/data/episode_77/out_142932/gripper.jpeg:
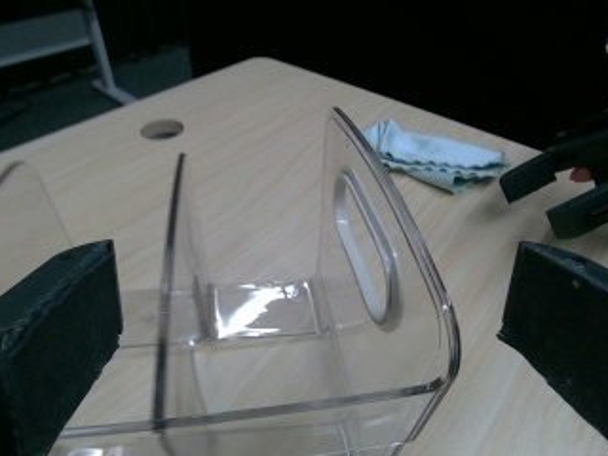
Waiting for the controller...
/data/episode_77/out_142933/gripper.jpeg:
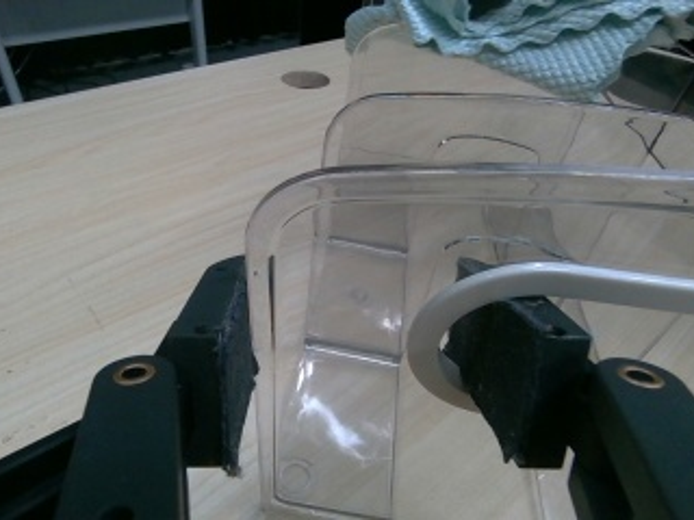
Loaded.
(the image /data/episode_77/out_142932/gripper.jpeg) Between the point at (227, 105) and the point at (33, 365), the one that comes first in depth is the point at (33, 365).
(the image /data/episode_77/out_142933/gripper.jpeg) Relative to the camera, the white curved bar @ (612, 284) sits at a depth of 0.08 metres.
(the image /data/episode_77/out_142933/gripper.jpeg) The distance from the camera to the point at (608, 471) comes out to 0.07 metres.
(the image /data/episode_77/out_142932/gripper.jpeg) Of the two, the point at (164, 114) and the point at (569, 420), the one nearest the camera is the point at (569, 420).
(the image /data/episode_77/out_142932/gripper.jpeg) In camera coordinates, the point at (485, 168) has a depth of 0.40 metres.
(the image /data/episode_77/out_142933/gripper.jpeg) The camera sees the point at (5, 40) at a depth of 1.54 metres.
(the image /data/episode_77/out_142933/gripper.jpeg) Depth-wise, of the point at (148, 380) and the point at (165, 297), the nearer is the point at (148, 380).
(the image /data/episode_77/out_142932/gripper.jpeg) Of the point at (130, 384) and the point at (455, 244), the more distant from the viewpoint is the point at (455, 244).
